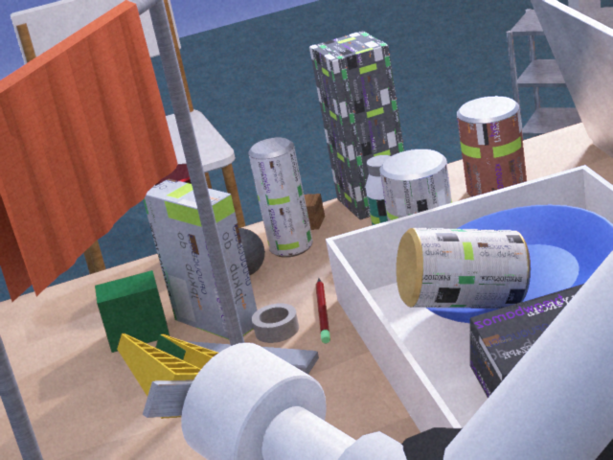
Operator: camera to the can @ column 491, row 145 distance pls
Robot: Somewhere near 4.5ft.
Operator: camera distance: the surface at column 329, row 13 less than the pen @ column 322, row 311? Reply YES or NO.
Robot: NO
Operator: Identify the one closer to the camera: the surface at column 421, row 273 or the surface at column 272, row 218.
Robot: Going with the surface at column 421, row 273.
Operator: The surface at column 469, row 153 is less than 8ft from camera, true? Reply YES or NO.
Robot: YES
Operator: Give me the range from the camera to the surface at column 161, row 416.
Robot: It's 2.5ft away.
